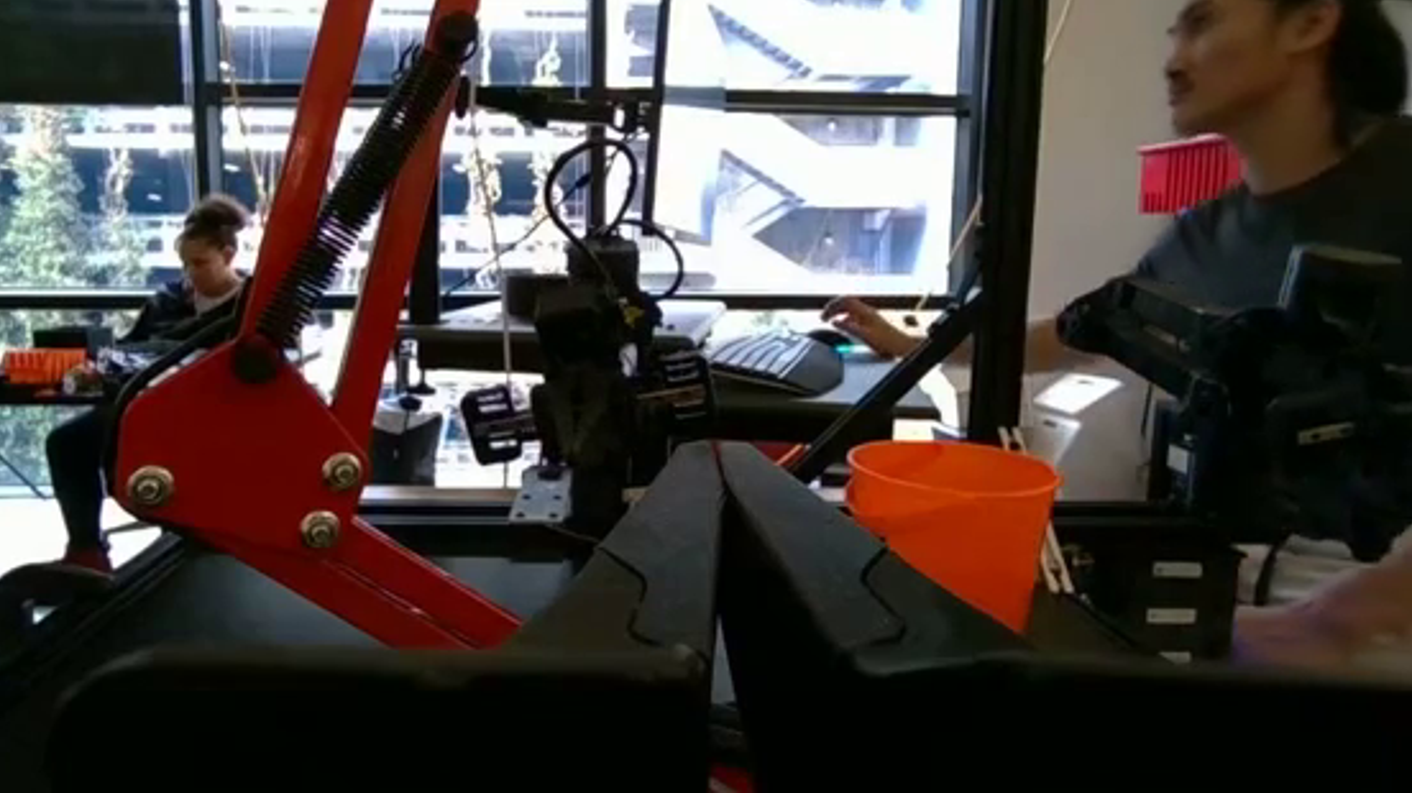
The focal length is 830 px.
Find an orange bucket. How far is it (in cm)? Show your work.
Pixel: (950, 523)
Opposite edges: (847, 502), (1042, 545)
Span in the image = sqrt((1042 - 847)^2 + (545 - 502)^2) = 200 px
Physical span ≈ 12.9 cm
Depth = focal length * physical span / span in the image = 830 * 12.9 / 200 = 53.5 cm
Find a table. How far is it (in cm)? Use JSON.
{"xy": [784, 418], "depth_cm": 109.6}
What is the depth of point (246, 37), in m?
3.235
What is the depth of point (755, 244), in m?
3.383
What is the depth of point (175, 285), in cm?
288.2
